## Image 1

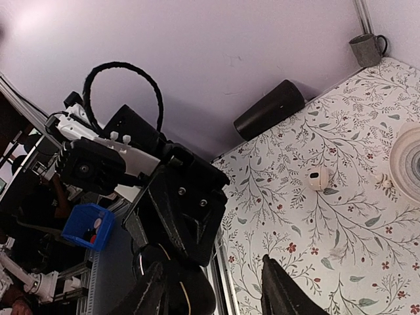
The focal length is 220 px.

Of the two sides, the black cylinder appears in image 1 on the right.
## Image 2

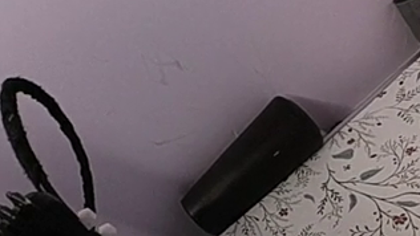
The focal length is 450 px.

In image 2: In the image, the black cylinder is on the right.
